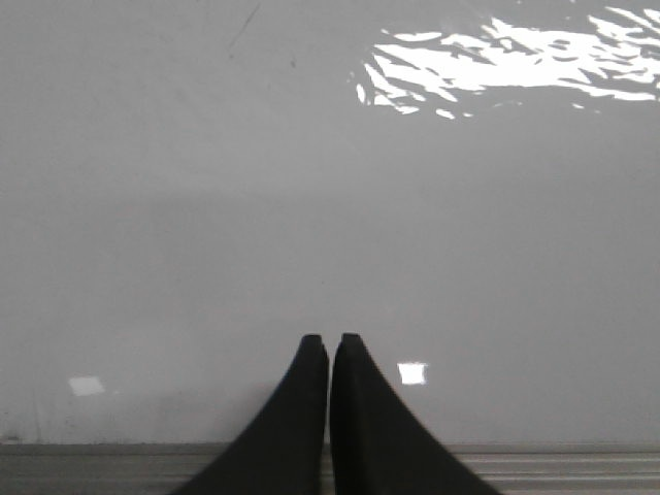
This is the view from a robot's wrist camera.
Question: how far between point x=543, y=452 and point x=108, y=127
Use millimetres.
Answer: Around 165 mm.

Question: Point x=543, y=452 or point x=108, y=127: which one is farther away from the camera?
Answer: Point x=108, y=127 is the more distant one.

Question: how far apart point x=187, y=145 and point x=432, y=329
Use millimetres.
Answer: Roughly 98 mm.

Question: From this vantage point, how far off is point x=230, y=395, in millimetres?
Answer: Somewhere near 154 mm.

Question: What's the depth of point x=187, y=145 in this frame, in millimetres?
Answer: Point x=187, y=145 sits about 167 mm away.

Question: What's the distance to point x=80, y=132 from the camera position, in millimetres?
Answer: That's 169 mm.

